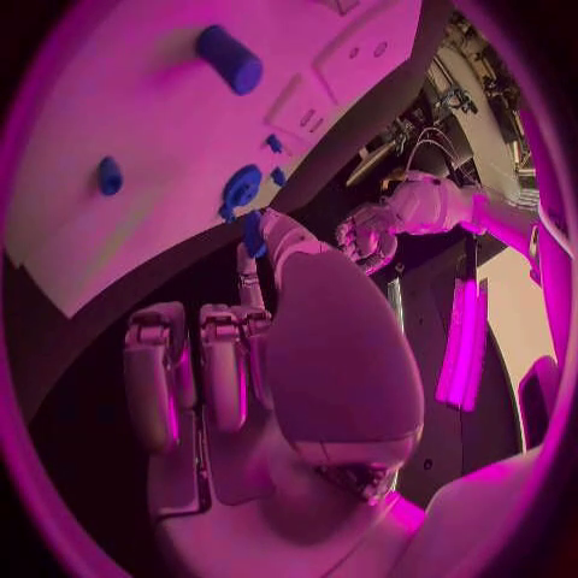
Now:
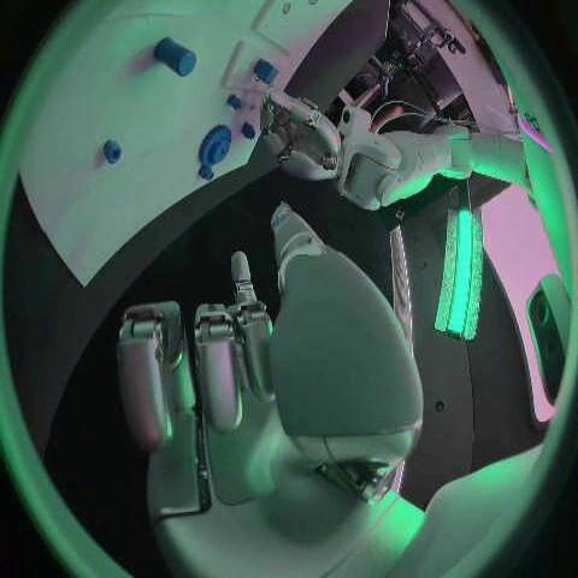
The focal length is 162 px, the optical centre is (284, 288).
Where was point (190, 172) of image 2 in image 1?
[209, 209]
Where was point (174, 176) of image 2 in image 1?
[190, 212]
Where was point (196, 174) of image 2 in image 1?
[216, 211]
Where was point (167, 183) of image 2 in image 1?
[182, 219]
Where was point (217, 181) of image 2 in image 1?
[235, 221]
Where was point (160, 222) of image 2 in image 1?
[166, 255]
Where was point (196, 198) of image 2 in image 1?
[210, 234]
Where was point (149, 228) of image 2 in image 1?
[153, 261]
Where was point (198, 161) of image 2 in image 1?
[220, 199]
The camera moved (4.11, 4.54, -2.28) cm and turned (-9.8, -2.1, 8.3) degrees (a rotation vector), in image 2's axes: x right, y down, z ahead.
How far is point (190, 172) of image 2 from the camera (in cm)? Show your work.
In image 1: (209, 209)
Lens distortion: too large to triangulate
Depth by eye ≈ 20.8 cm
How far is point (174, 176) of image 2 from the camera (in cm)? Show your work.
In image 1: (190, 212)
Lens distortion: too large to triangulate
Depth by eye ≈ 18.0 cm
